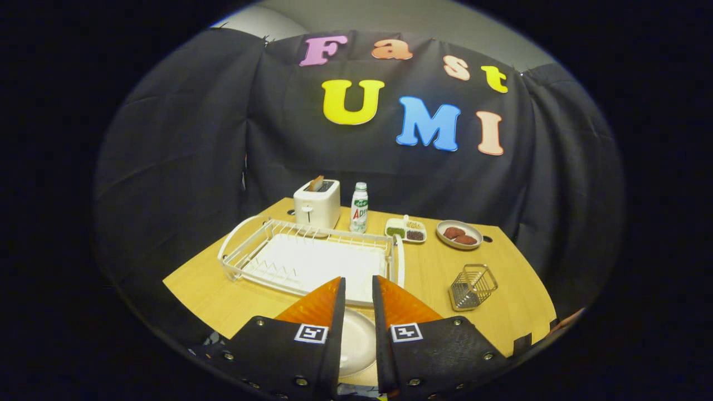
Input: How much deeper does pixel (442, 211) sit in the image than the dish rack located at (312, 259) (centimetres)?
Output: 47.7
Input: What's the range from the camera to pixel (482, 164) (centimetres)?
Output: 83.1
Input: Which of these is closer to the viewer: pixel (382, 111) or the plate located at (356, 340)?
Output: plate located at (356, 340)
